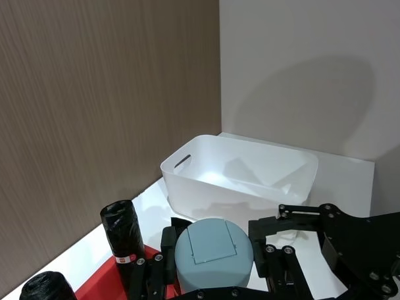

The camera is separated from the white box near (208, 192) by 493 mm.
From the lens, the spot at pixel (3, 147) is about 388 mm away.
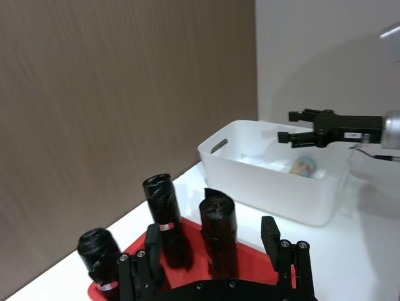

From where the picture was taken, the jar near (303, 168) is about 611 mm away.
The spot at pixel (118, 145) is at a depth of 522 mm.
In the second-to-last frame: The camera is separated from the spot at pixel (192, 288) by 161 mm.
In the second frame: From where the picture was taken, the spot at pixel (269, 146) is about 653 mm away.
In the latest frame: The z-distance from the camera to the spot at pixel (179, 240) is 404 mm.
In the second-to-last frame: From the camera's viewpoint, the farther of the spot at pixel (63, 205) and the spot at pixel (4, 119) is the spot at pixel (63, 205).
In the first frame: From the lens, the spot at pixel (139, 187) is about 660 mm away.
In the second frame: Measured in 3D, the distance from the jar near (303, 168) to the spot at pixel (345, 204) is 134 mm.
